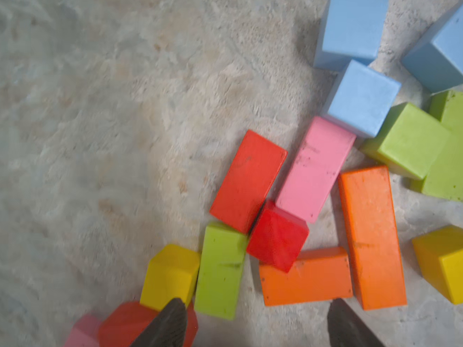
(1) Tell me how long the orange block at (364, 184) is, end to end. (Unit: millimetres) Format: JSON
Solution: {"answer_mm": 87}
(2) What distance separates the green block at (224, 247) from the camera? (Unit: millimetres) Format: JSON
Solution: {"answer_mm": 158}
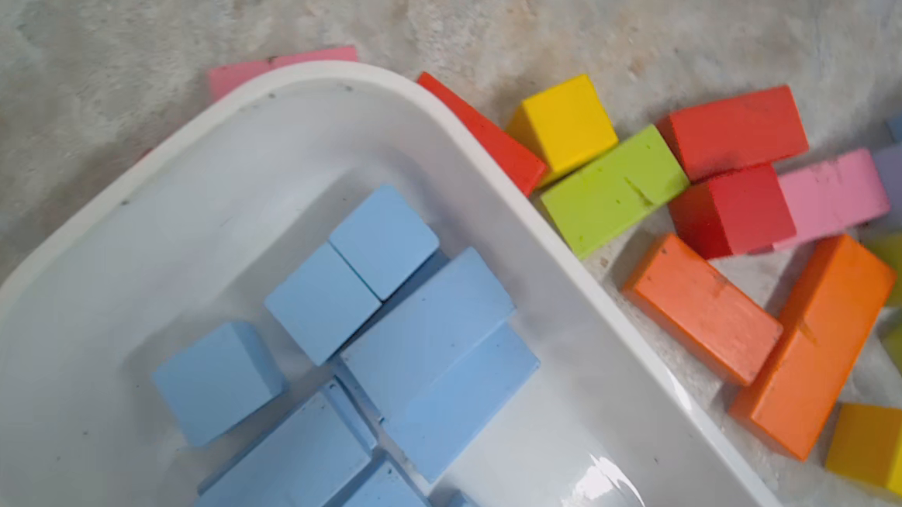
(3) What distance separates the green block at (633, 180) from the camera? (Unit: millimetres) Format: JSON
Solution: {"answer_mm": 213}
